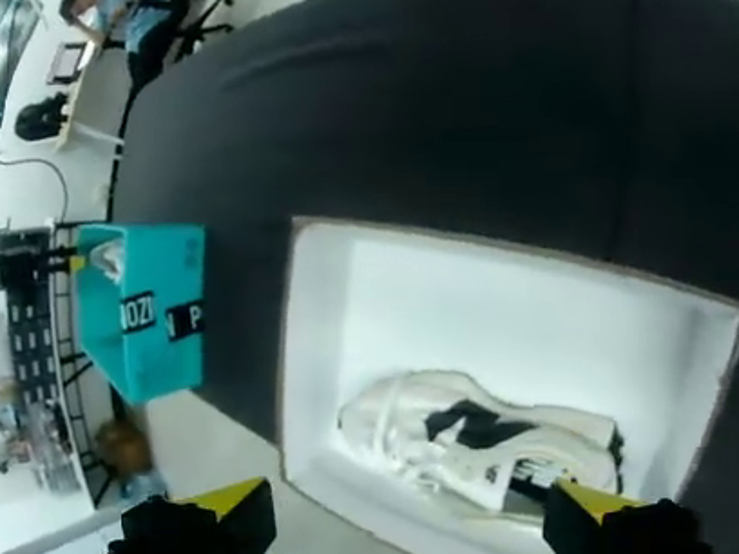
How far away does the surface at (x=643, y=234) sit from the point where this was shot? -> 269 mm.
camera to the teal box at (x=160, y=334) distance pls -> 565 mm.
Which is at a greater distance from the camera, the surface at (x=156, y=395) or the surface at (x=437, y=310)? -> The surface at (x=156, y=395).
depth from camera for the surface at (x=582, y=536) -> 70 mm.
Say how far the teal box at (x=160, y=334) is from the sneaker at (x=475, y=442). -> 523 mm.
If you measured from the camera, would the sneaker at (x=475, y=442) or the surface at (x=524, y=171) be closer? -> The sneaker at (x=475, y=442).
